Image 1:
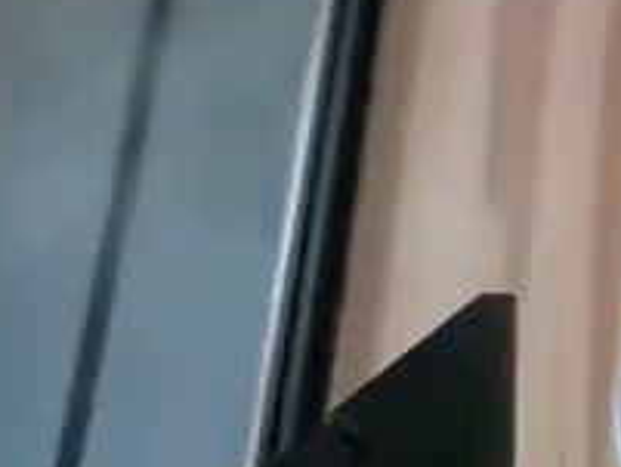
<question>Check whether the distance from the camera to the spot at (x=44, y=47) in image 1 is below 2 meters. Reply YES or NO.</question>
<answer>NO.</answer>
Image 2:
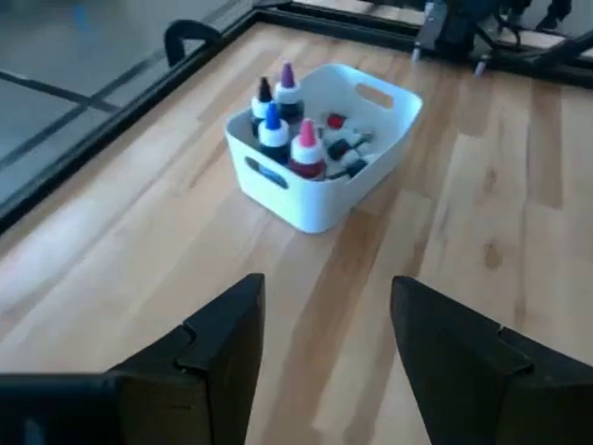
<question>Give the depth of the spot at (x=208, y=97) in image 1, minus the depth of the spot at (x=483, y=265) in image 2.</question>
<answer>1.56 meters.</answer>
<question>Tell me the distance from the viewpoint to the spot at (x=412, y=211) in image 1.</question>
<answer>About 0.46 meters.</answer>
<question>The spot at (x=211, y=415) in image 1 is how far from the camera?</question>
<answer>About 1.80 meters.</answer>
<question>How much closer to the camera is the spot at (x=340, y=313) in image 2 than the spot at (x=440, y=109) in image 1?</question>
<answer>0.08 meters.</answer>
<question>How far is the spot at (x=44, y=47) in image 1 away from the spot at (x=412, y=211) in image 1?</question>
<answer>About 2.08 meters.</answer>
